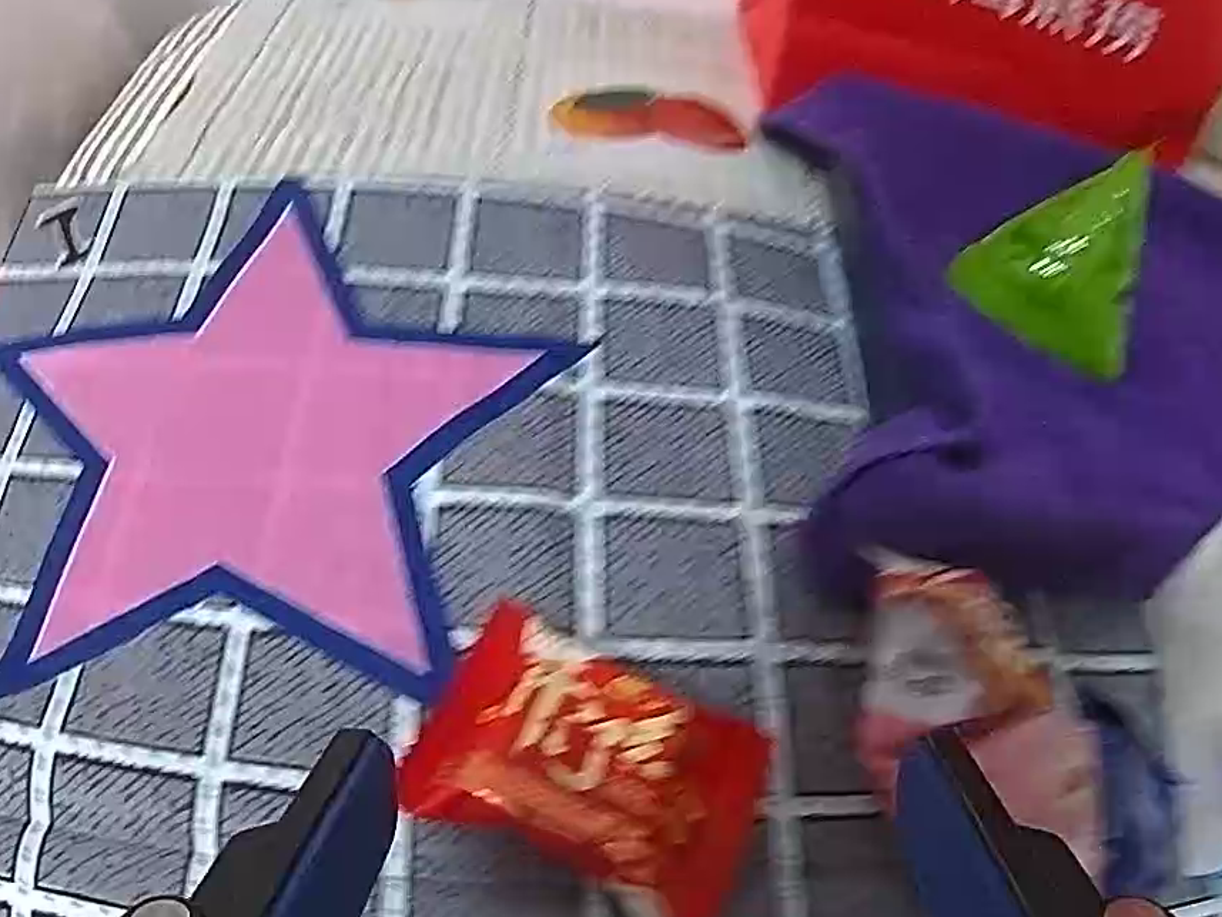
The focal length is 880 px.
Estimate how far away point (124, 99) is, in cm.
30.6
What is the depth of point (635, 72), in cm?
36.1
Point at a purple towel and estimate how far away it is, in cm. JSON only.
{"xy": [1072, 521], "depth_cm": 20.7}
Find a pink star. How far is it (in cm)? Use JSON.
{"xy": [255, 437], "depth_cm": 22.1}
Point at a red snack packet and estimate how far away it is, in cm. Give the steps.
Pixel: (620, 777)
Edge pixels: (442, 696), (740, 854)
Apparent size = √((740 - 442)² + (854 - 696)²) = 337 px
Real size ≈ 7.1 cm
Distance from the camera = focal length × real size / apparent size = 880 × 7.1 / 337 = 18.5 cm
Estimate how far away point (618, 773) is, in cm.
16.9
